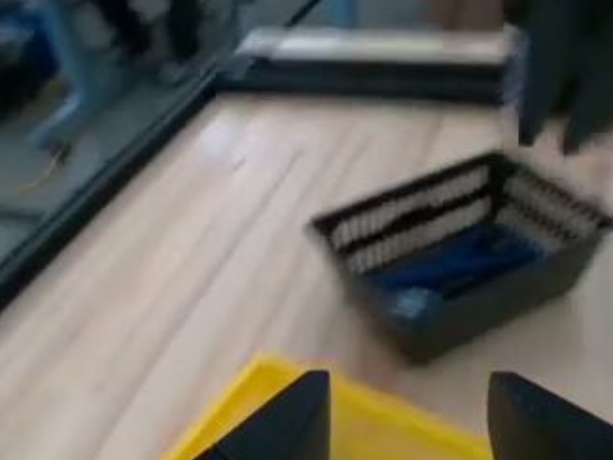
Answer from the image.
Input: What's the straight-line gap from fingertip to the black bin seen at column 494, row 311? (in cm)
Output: 24.7 cm.
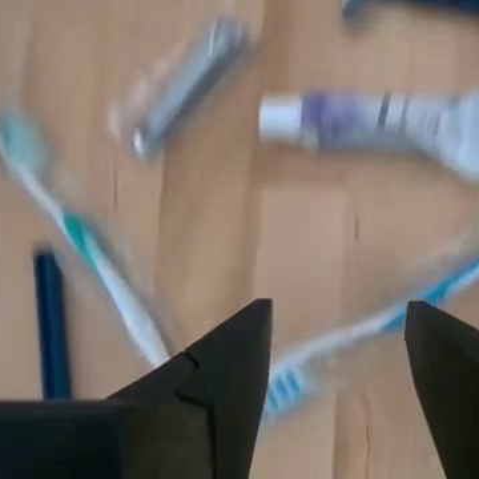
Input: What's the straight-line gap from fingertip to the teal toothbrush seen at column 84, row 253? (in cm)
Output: 15.2 cm.
